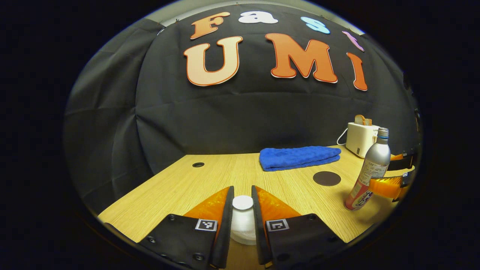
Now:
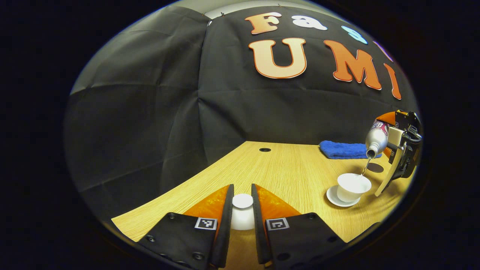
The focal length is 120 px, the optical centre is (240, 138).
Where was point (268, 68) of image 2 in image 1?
[199, 75]
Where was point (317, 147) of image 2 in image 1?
[257, 156]
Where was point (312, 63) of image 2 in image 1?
[246, 63]
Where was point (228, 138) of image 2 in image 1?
[168, 154]
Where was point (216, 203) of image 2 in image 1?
on the gripper
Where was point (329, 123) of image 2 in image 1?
[271, 128]
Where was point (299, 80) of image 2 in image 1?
[231, 84]
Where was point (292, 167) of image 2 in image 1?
[215, 186]
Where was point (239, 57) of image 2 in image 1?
[174, 66]
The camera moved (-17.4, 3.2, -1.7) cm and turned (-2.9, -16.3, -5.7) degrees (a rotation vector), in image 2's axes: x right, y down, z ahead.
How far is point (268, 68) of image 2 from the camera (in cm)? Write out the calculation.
Same point in image 1: (199, 75)
Lens distortion: too large to triangulate
Depth ≈ 51.9 cm
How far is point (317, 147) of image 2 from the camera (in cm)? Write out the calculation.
Same point in image 1: (257, 156)
Lens distortion: too large to triangulate
Depth ≈ 55.9 cm
